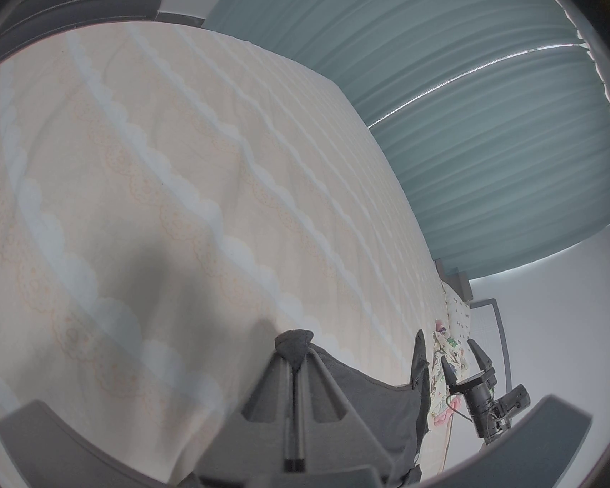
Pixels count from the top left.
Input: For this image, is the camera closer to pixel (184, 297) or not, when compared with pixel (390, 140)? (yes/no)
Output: yes
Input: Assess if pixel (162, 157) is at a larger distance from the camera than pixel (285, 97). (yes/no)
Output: no
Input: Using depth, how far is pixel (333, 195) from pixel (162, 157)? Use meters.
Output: approx 0.201 m
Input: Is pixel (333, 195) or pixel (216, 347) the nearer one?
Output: Going with pixel (216, 347).
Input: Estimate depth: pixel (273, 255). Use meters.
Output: 0.138 m, roughly.
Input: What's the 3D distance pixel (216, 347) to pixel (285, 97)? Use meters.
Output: The distance is about 0.361 m.
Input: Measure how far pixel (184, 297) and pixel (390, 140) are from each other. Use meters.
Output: Best guess: 1.475 m.
